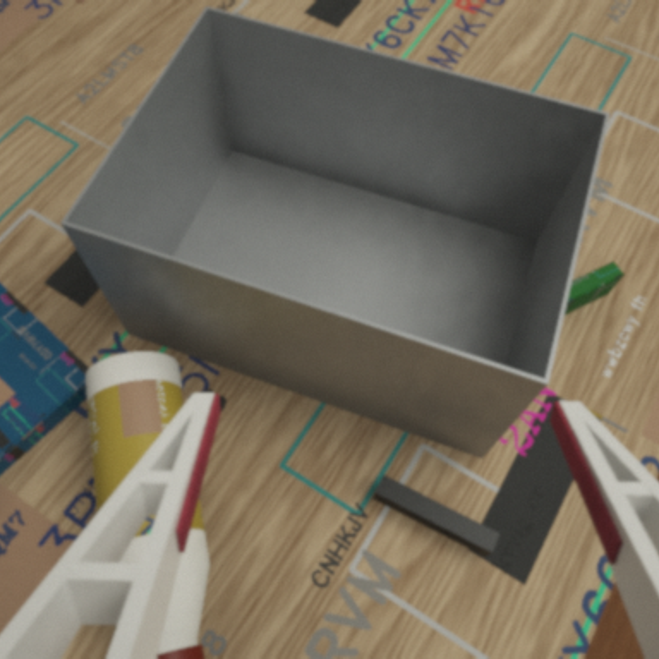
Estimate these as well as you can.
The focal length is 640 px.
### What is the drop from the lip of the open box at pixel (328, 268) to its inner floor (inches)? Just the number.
4

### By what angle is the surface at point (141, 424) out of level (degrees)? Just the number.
14

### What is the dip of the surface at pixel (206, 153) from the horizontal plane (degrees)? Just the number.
90

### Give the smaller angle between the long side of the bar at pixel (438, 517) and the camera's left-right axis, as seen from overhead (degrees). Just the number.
27

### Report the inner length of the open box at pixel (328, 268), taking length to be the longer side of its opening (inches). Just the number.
8

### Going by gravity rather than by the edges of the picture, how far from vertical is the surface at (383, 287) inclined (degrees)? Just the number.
90

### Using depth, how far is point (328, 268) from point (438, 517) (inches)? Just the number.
6

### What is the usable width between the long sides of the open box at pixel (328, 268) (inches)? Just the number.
6

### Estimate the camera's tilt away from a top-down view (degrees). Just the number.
26

